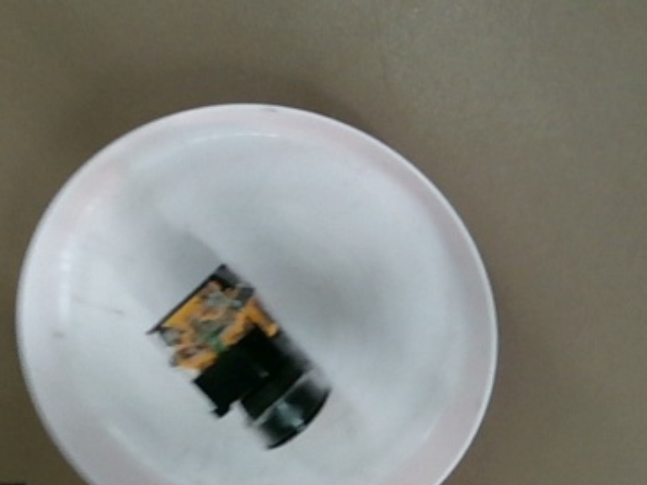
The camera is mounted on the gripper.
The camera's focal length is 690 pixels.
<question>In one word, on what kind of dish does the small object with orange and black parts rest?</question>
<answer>Plate</answer>
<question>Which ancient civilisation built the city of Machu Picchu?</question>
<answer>The Inca civilisation</answer>
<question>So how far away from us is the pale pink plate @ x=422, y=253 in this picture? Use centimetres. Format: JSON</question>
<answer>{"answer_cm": 26.1}</answer>
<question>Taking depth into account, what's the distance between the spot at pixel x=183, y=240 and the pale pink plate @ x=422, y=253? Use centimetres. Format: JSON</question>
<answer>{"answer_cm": 9.2}</answer>
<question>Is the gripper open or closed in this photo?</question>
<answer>The gripper is not visible in this photo, so its state cannot be determined.</answer>
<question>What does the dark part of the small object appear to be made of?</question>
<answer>It appears to be made of black plastic.</answer>
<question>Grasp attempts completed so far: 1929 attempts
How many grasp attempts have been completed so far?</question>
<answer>A total of 1929 grasp attempts have been completed so far.</answer>
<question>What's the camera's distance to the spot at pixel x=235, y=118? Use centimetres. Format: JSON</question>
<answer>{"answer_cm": 24.6}</answer>
